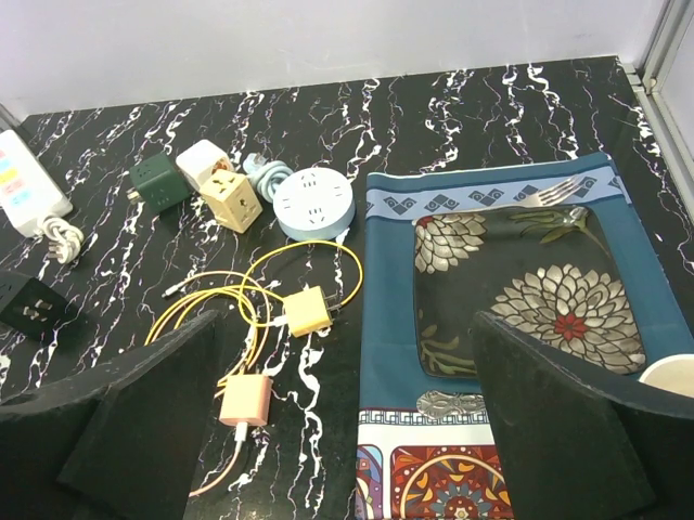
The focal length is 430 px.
From the wrist camera's view, if the gripper slides left, is it moving away from or toward the yellow charger plug at column 308, row 312?
Toward.

If someone said the camera shows the yellow charger plug at column 308, row 312 on the gripper's right, would you disagree or agree?
Disagree.

Suppose the wrist-camera picture is spun 180 degrees. Of the pink charger plug at column 245, row 401 or the yellow charger plug at column 308, row 312, which ends up closer to the image's top?
The pink charger plug.

Trimming the picture strip by strip from its bottom, does the yellow charger plug at column 308, row 312 survive longer than the pink charger plug at column 245, row 401?
Yes.

From the camera's view, which side of the gripper is the pink charger plug at column 245, row 401 not on, right or left?
Right.

